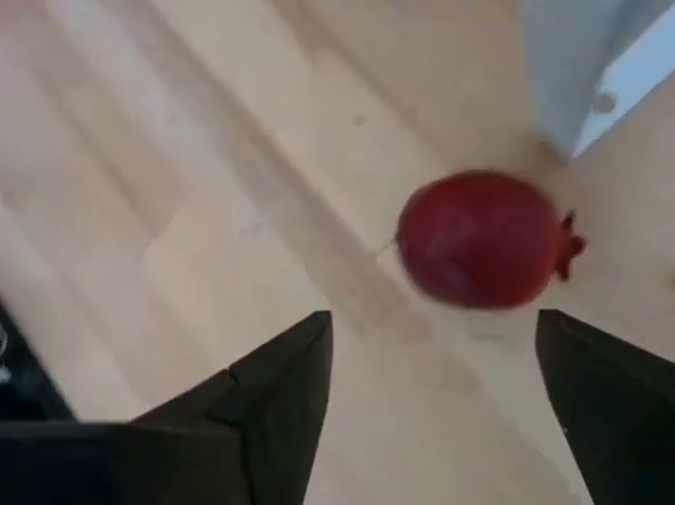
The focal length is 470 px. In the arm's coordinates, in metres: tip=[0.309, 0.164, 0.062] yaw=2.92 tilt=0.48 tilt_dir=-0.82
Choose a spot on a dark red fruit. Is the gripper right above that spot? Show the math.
Dark red fruit: pixel (487, 244)
Where the gripper would land: (460, 311)
Error right in the image ~ 0.008 m
Error up in the image ~ 0.019 m
Image right, in the arm's axes = (cos(yaw), sin(yaw)) = (cos(2.92), sin(2.92)) = (-0.976, 0.220)
Image up, in the arm's axes = (-sin(yaw), cos(yaw)) = (-0.220, -0.976)
Move = error right * image right + error up * image up = 0.008 * (-0.976, 0.220) + 0.019 * (-0.220, -0.976) = (-0.012, -0.017) m
New position = tip + move = (0.309, 0.164) + (-0.012, -0.017) = (0.297, 0.147) m
Distance to move = sqrt((-0.012)**2 + (-0.017)**2) = 0.021 m
Lined up (within 0.02 m)? 0.021 >= 0.02, so no
